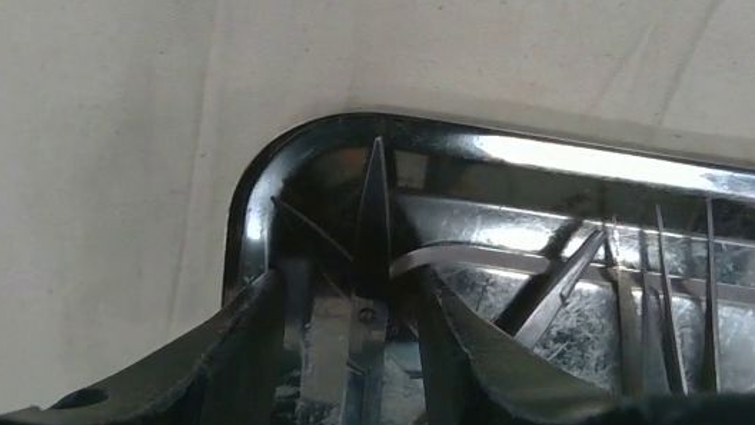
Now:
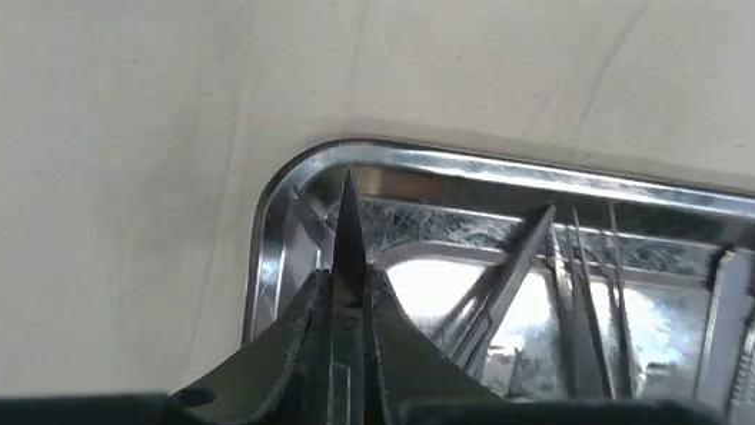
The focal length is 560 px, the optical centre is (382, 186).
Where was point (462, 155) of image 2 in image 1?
[503, 135]
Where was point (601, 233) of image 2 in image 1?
[686, 239]
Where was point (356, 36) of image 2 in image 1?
out of view
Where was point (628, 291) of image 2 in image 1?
[719, 312]
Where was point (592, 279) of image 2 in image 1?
[673, 296]
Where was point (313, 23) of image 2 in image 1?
out of view
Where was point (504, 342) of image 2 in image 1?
hidden
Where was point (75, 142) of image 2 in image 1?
out of view
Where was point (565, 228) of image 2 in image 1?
[639, 231]
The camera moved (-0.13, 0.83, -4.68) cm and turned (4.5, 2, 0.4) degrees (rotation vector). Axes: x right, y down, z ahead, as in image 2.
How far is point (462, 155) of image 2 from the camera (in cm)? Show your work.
In image 1: (503, 135)
Lens distortion: small
Corrected for the turn = (503, 135) rotated by (-4.5, -2, -0.4) degrees = (482, 179)
Disparity in y = 179 - 155 = 24 px
Pixels from centre = 179 - 186 = -7 px
Depth = (focal length * move down - pixels from centre * move ahead) / disparity = (560 * 0.83 - (-7) * (-4.68)) / 24 = (464.8 - 32.76) / 24 = 432.04 / 24 = 18.0 cm
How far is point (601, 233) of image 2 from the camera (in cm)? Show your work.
In image 1: (686, 239)
Lens distortion: small
Corrected for the turn = (686, 239) rotated by (-4.5, -2, -0.4) degrees = (665, 280)
Disparity in x = 665 - 601 = 64 px
Pixels from centre = 665 - 382 = 283 px
Depth = (focal length * move right - pixels from centre * move ahead) / disparity = (560 * (-0.13) - 283 * (-4.68)) / 64 = (-72.8 - (-1324.44)) / 64 = 1251.64 / 64 = 19.6 cm
